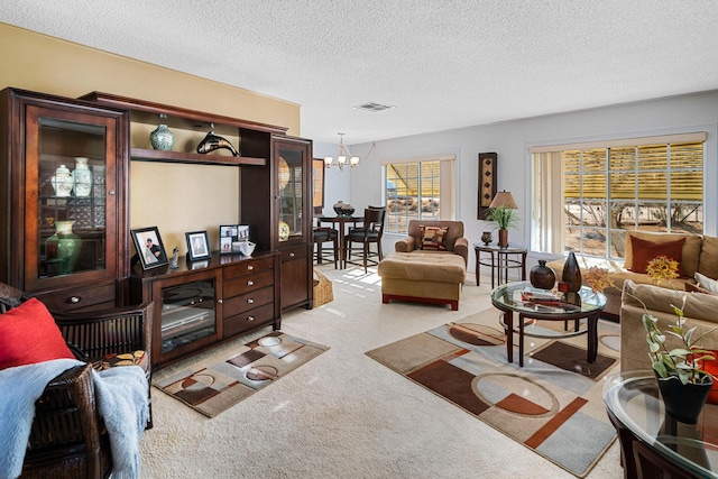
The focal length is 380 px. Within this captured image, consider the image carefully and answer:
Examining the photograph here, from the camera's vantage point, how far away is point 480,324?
3.77 metres

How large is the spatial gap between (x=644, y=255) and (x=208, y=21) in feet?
14.7

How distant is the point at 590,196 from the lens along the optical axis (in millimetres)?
5098

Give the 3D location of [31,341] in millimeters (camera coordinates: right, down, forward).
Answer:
(-1318, 411, 1541)

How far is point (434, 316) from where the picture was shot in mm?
4031

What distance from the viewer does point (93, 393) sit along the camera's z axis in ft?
4.39

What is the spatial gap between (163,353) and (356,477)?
1.69 m

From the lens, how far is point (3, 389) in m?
1.21

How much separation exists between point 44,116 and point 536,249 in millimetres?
5613

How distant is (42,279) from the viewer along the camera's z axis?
218cm

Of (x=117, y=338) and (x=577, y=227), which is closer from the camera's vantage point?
(x=117, y=338)

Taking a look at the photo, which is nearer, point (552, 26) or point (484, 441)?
point (484, 441)

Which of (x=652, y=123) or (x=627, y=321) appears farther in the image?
(x=652, y=123)

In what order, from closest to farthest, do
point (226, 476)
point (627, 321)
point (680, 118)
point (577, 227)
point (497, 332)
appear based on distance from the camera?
1. point (226, 476)
2. point (627, 321)
3. point (497, 332)
4. point (680, 118)
5. point (577, 227)

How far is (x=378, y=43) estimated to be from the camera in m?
2.78

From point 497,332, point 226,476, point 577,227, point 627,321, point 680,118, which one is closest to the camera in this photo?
point 226,476

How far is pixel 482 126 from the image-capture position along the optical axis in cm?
597

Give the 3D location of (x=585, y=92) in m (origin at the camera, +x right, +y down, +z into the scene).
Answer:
(2.39, -1.55, 4.04)

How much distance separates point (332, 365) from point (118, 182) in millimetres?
1935

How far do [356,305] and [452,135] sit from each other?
11.8 ft

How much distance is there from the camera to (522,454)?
1.88 metres

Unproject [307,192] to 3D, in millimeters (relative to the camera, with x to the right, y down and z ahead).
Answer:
(-541, -500, 4055)

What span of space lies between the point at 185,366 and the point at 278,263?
1157 mm
